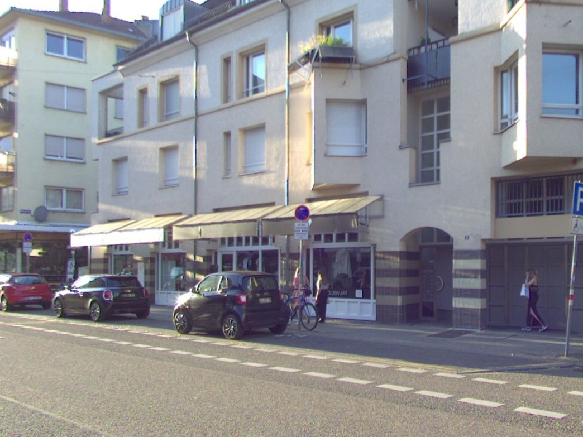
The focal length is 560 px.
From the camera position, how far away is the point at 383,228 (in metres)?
15.8

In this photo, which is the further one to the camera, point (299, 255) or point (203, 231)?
point (203, 231)

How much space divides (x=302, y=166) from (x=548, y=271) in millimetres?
8286

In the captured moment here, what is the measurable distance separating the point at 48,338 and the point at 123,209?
13466 millimetres

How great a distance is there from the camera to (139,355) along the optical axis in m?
10.4

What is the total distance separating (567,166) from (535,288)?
301cm

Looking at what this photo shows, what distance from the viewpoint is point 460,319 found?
1383 cm

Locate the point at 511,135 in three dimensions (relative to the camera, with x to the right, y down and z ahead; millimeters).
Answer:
(5213, -1922, 12876)

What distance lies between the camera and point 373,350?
1107 cm

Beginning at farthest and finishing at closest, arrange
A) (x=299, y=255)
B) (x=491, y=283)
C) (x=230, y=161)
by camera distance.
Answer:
(x=230, y=161), (x=299, y=255), (x=491, y=283)

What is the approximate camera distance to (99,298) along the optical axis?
17738mm

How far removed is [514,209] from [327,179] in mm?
5555

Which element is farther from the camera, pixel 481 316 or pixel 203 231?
pixel 203 231

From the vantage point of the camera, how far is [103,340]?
42.2ft

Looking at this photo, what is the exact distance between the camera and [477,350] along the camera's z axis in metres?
10.8

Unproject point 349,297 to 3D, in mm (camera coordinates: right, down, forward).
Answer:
(1781, 2352, 16844)

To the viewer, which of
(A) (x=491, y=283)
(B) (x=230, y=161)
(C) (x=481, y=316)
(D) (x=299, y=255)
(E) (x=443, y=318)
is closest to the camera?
(C) (x=481, y=316)

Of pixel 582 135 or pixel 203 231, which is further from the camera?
pixel 203 231

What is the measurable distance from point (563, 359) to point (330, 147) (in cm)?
945

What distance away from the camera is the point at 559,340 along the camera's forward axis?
11676 millimetres

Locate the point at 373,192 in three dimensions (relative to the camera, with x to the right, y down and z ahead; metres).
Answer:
(2.42, -0.73, 16.11)

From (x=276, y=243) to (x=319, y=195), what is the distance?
7.79ft

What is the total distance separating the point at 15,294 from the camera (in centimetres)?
2241
